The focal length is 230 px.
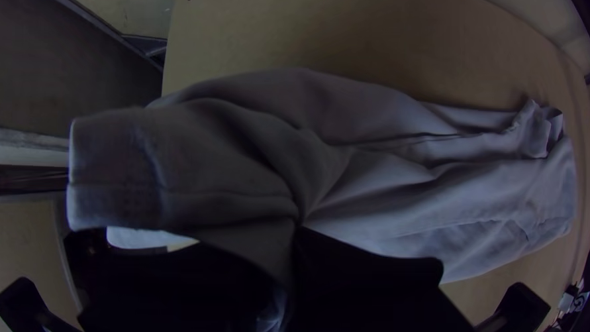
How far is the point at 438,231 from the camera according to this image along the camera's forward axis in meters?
0.187

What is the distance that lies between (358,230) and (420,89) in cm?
15.7

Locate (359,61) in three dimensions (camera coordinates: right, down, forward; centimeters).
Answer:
(6.7, -10.5, 20.7)

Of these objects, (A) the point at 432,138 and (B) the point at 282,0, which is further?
(B) the point at 282,0

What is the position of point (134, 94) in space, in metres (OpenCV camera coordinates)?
(-0.339, -0.155, 0.383)

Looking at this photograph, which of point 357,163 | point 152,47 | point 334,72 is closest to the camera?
point 357,163

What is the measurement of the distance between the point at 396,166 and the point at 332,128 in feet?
0.195

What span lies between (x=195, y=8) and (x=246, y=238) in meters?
0.288

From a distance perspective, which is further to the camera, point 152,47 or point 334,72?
point 152,47

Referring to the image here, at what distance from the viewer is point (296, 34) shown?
0.690 feet

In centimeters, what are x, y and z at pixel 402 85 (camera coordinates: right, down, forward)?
(11.1, -8.1, 20.5)

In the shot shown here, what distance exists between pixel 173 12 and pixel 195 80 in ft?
0.408

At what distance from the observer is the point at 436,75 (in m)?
0.204

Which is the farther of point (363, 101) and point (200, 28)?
point (200, 28)

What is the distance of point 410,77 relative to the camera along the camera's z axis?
0.673 ft

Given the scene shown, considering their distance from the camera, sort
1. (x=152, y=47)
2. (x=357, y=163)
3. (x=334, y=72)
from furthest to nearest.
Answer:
(x=152, y=47), (x=334, y=72), (x=357, y=163)

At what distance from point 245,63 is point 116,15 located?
287mm

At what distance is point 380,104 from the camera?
0.171 m

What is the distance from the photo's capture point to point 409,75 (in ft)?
0.673

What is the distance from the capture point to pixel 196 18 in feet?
0.713

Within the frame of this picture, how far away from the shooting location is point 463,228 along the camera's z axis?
0.183 meters

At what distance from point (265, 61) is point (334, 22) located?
88 millimetres

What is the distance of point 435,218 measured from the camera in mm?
182
